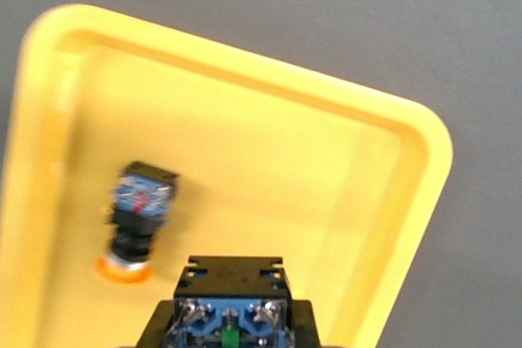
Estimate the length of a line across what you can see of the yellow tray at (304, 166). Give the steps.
Actual size ≈ 26.9 cm
Edge pixels: (1, 192), (414, 252)
Apparent size = √((414 − 1)² + (252 − 192)²) = 417 px
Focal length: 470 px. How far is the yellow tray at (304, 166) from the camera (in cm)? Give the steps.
Distance = focal length × actual size ÷ apparent size = 470 × 26.9 ÷ 417 = 30.3 cm
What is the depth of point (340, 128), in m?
0.31
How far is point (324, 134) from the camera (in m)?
0.31
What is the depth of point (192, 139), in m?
0.31
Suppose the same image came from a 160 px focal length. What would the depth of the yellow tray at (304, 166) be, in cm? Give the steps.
Distance = focal length × actual size ÷ apparent size = 160 × 26.9 ÷ 417 = 10.3 cm
